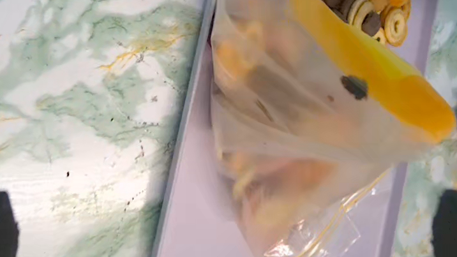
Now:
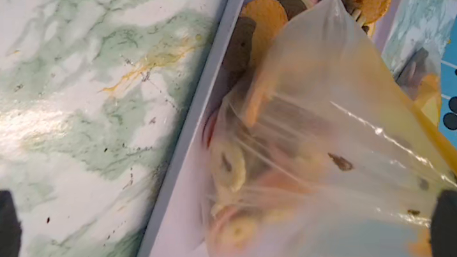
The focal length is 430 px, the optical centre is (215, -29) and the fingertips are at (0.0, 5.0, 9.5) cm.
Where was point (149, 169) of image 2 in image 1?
[159, 144]
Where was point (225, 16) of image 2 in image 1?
[207, 6]
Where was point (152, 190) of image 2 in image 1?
[165, 165]
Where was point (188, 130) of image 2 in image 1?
[191, 111]
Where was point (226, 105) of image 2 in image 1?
[213, 82]
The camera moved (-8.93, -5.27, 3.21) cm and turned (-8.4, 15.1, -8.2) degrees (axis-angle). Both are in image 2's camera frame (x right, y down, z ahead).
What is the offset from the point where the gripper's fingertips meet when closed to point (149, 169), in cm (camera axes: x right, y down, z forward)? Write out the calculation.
Match in image 1: (159, 144)
Lens distortion: small
Corrected for the turn = (159, 144) rotated by (8.4, -15.1, 8.2) degrees = (21, 67)
Shift in x = 21 - 149 = -128 px
Pixels from centre = 21 - 215 = -194 px
Depth = (focal length × move right - pixels from centre × move ahead) / shift = (430 × (-8.93) - (-194) × 3.21) / (-128) = (-3839.9 - (-622.74)) / (-128) = -3217.16 / (-128) = 25.1 cm
Right of the camera ≈ -3.9 cm
Down from the camera ≈ 10.9 cm
Offset = (right, down, depth) - fingertips = (-3.9, 10.9, 25.1) - (0.0, 5.0, 9.5) = (-3.9, 5.9, 15.6) cm
Between the fingers? no
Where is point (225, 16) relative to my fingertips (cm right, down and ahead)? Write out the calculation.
Match in image 1: (207, 6)
Lens distortion: small
Corrected for the turn = (207, 6) rotated by (8.4, -15.1, 8.2) degrees = (90, -67)
Shift in x = 90 - 225 = -135 px
Pixels from centre = 90 - 215 = -125 px
Depth = (focal length × move right - pixels from centre × move ahead) / shift = (430 × (-8.93) - (-125) × 3.21) / (-135) = (-3839.9 - (-401.25)) / (-135) = -3438.65 / (-135) = 25.5 cm
Right of the camera ≈ 0.6 cm
Down from the camera ≈ 2.5 cm
Offset = (right, down, depth) - fingertips = (0.6, 2.5, 25.5) - (0.0, 5.0, 9.5) = (0.6, -2.5, 16.0) cm
Between the fingers? no
